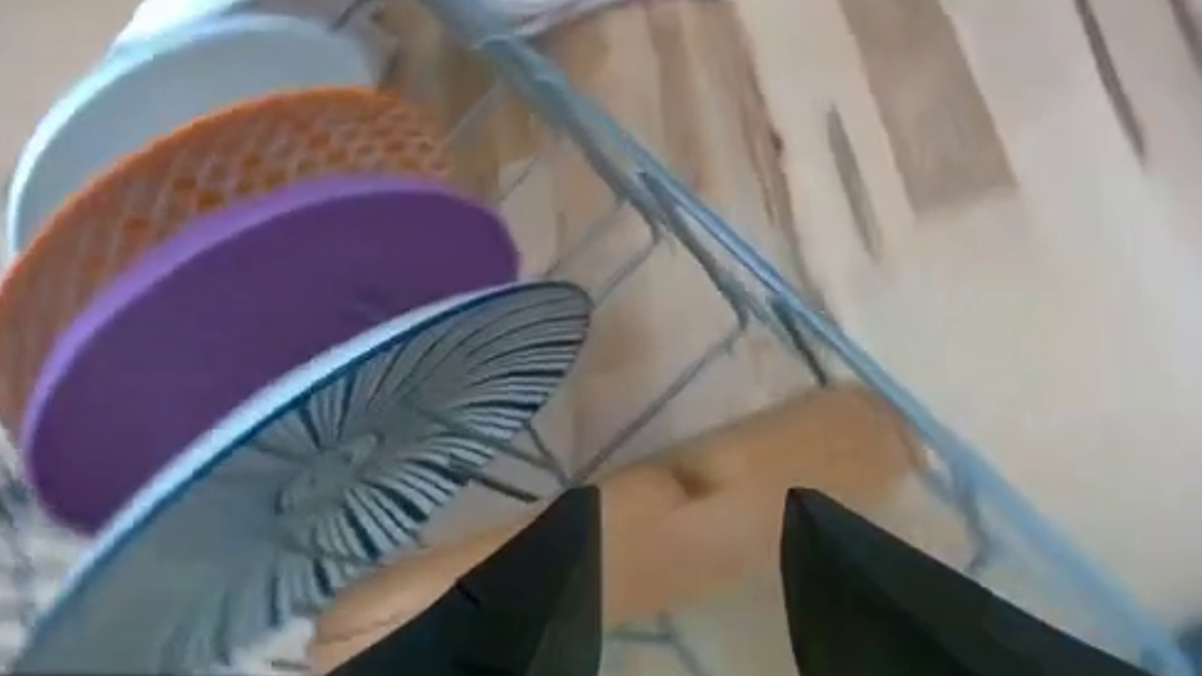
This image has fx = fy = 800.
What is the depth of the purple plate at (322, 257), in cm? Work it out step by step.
Real size ≈ 15.7 cm
Opposite edges: (22, 450), (452, 192)
Apparent size = √((452 − 22)² + (450 − 192)²) = 501 px
Distance from the camera = focal length × real size / apparent size = 800 × 15.7 / 501 = 25.1 cm
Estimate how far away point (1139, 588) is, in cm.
27.8
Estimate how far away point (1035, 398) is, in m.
0.314
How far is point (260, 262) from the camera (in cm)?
24.5
